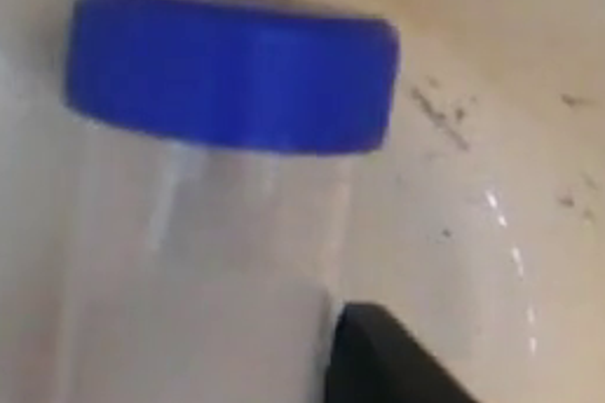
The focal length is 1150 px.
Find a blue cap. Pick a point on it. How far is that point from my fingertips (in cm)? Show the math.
Where the fingertips would meet: at (157, 392), depth ~ 12.0 cm
Blue cap: at (230, 66), depth ~ 10.7 cm
Ahead = object depth - fingertip depth = 10.7 - 12.0 = -1.3 cm
Right of the fingertips ~ 0.7 cm
Down from the fingertips ~ -3.4 cm
Distance = sqrt(ahead**2 + right**2 + down**2) = sqrt((-1.3)**2 + 0.7**2 + (-3.4)**2) = 3.7 cm
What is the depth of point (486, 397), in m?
0.150
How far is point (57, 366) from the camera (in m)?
0.135
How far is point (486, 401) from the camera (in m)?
0.150
